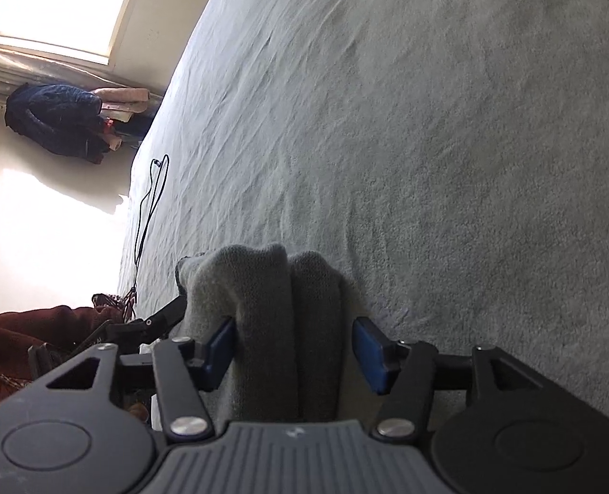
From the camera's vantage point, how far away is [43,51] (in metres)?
1.878

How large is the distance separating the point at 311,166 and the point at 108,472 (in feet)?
0.679

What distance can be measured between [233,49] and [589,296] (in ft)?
1.924

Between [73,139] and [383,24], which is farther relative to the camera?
[73,139]

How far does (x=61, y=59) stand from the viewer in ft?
6.544

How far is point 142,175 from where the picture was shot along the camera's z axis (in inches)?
55.40

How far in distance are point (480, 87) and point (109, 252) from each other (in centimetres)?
249.2

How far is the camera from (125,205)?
2.442m

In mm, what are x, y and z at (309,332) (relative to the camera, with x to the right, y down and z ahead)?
(2, 36, 146)

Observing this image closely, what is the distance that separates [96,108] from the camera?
6.907 ft

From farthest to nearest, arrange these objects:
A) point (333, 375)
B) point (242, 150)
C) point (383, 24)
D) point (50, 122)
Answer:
point (50, 122), point (242, 150), point (383, 24), point (333, 375)

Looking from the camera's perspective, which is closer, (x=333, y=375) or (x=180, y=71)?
(x=333, y=375)

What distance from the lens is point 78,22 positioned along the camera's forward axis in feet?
6.190

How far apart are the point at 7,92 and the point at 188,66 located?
7.680ft

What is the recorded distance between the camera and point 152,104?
249.0cm

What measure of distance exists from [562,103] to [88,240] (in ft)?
8.423

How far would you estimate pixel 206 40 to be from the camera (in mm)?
831

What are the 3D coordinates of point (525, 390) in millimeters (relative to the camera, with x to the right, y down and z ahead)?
(50, 32, 63)

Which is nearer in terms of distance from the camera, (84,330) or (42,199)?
(84,330)

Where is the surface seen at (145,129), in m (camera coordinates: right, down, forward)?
(-1.295, -0.958, 2.570)

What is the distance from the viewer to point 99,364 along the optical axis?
75mm

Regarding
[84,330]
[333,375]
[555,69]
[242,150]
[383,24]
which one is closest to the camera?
[555,69]

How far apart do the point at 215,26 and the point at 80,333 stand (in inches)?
38.43
